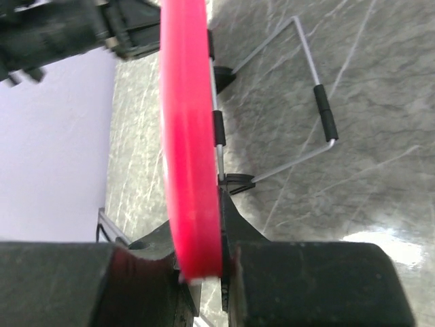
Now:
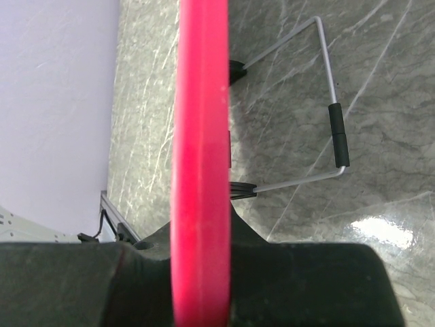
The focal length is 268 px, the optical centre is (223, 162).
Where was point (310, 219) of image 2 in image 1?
[307, 194]
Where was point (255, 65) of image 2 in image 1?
[246, 60]
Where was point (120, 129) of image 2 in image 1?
[118, 143]
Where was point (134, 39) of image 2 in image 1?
hidden
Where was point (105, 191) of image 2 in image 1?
[102, 208]
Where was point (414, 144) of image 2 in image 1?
[398, 104]
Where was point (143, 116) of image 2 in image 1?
[140, 127]
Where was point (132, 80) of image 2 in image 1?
[130, 94]
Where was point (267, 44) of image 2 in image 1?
[256, 39]
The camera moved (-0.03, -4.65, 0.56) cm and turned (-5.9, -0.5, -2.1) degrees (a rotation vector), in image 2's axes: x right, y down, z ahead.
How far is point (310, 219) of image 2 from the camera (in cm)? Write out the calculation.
Match in image 1: (307, 194)
Lens distortion: small
Corrected for the turn = (307, 194) rotated by (5.9, 0.5, 2.1) degrees = (308, 169)
Disparity in y = 169 − 219 = -50 px
Pixels from centre = 169 − 162 = 7 px
Depth = (focal length × move down − pixels from centre × move ahead) / disparity = (268 × (-4.65) − 7 × 0.56) / (-50) = (-1246.2 − 3.92) / (-50) = -1250.12 / (-50) = 25.0 cm
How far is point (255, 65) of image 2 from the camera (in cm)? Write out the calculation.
Match in image 1: (246, 60)
Lens distortion: small
Corrected for the turn = (246, 60) rotated by (5.9, 0.5, 2.1) degrees = (254, 28)
Disparity in y = 28 − 65 = -37 px
Pixels from centre = 28 − 162 = -134 px
Depth = (focal length × move down − pixels from centre × move ahead) / disparity = (268 × (-4.65) − (-134) × 0.56) / (-37) = (-1246.2 − (-75.04)) / (-37) = -1171.16 / (-37) = 31.7 cm
